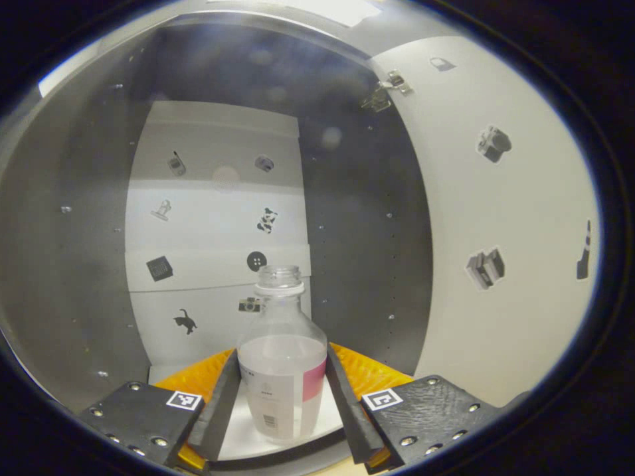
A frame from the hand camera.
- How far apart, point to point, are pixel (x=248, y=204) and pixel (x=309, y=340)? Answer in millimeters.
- 348 mm
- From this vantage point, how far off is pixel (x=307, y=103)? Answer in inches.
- 16.2 in
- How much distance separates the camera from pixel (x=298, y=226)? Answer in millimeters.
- 460 mm
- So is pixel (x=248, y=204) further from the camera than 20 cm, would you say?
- Yes
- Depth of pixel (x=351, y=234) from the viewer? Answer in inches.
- 14.5 in
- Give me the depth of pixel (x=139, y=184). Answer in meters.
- 0.267 m
